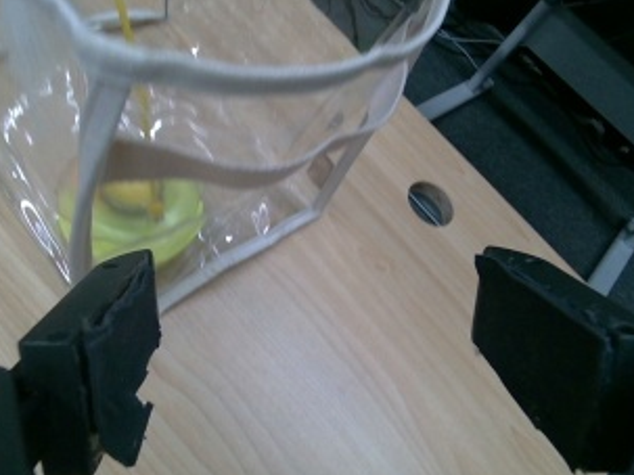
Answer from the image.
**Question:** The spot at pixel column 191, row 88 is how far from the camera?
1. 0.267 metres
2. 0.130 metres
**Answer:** 2

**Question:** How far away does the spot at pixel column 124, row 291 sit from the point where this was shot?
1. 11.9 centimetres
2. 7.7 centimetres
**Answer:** 2

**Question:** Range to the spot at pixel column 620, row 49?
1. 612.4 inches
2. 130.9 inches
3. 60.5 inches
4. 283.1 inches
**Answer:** 3

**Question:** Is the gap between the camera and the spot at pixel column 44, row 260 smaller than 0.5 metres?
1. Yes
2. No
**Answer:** 1

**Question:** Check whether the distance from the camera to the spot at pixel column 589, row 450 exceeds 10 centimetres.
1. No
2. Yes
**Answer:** 1

